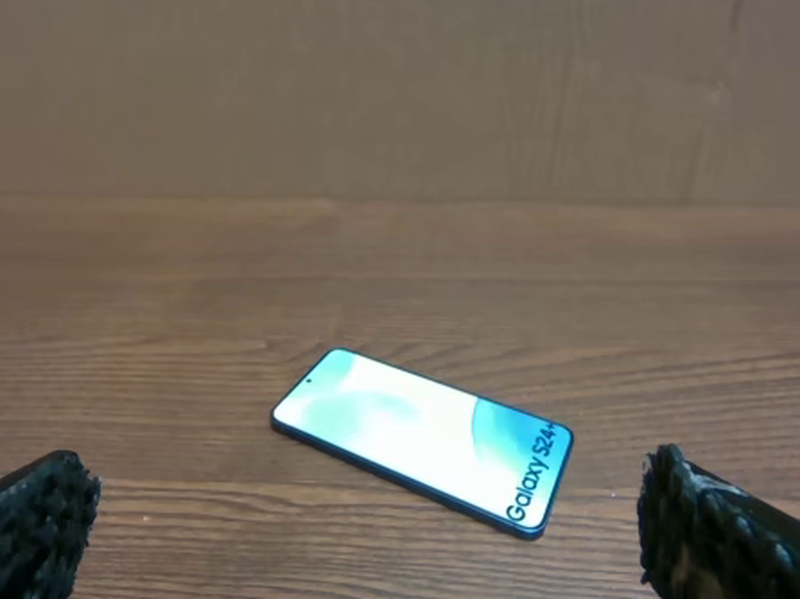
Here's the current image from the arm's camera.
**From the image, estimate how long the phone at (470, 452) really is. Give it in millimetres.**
157

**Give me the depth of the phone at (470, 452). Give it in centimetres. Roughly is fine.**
31

